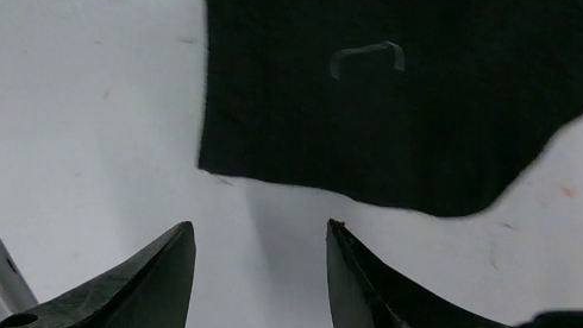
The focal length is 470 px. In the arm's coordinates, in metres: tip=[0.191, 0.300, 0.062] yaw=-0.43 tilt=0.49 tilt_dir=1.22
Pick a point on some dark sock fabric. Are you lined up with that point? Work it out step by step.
Dark sock fabric: pixel (515, 14)
Where the gripper would land: (268, 173)
Offset right in the picture ~ 0.091 m
Offset up in the picture ~ 0.064 m
Picture right, in the arm's axes = (cos(yaw), sin(yaw)) = (cos(-0.43), sin(-0.43)) = (0.909, -0.417)
Picture up, in the arm's axes = (-sin(yaw), cos(yaw)) = (0.417, 0.909)
Move = offset right * picture right + offset up * picture up = 0.091 * (0.909, -0.417) + 0.064 * (0.417, 0.909) = (0.109, 0.020) m
Target = tip + move = (0.191, 0.300) + (0.109, 0.020) = (0.300, 0.320) m
Distance to move = sqrt(0.109**2 + 0.020**2) = 0.111 m
Lined up (within 0.02 m)? 0.111 >= 0.02, so no
